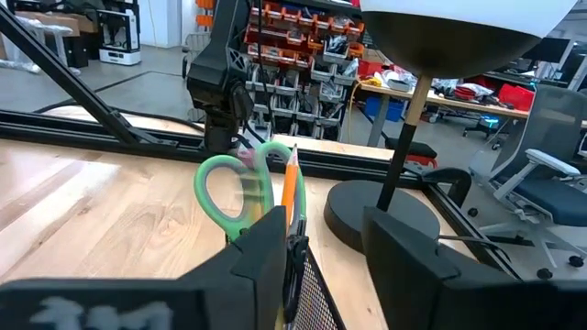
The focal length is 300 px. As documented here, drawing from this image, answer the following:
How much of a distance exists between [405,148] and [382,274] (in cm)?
29.6

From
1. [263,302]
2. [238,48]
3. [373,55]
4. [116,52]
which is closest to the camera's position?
[263,302]

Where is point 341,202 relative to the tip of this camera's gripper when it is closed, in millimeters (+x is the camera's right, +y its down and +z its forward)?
(52, 29, 286)

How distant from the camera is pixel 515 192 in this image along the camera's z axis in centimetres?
173.2

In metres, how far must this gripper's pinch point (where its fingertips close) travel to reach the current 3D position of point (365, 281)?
0.234

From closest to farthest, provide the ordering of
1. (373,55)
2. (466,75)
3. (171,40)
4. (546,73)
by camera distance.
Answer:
(466,75), (373,55), (546,73), (171,40)

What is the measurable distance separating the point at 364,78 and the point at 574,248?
5.811ft

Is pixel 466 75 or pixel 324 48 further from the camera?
pixel 324 48

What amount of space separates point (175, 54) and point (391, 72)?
4.167 m

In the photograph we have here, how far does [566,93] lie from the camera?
6.077 feet

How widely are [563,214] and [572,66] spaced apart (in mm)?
3957

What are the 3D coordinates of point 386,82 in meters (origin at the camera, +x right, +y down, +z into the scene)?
(0.674, -0.617, 2.162)

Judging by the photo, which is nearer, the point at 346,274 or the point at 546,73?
the point at 346,274

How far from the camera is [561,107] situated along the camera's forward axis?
184.7 cm

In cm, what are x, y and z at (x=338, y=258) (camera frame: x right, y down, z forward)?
(5.0, 10.5, 33.5)

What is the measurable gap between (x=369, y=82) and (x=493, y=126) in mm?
2892

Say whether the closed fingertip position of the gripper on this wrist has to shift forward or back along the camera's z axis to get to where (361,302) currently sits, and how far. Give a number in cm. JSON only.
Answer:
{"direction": "forward", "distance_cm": 17.6}

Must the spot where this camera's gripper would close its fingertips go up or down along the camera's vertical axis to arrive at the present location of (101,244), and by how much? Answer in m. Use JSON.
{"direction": "down", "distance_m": 0.061}

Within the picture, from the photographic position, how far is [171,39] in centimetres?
511.6

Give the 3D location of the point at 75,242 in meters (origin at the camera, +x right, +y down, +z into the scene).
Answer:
(-0.220, 0.077, 0.294)

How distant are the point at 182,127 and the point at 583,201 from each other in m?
2.130

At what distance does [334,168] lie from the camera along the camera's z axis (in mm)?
511

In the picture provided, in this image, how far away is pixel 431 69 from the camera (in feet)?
0.952

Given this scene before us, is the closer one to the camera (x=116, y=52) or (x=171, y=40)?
(x=116, y=52)

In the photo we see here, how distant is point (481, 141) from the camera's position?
397.4cm

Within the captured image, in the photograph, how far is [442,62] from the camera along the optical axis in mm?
275

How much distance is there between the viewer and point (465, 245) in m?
0.394
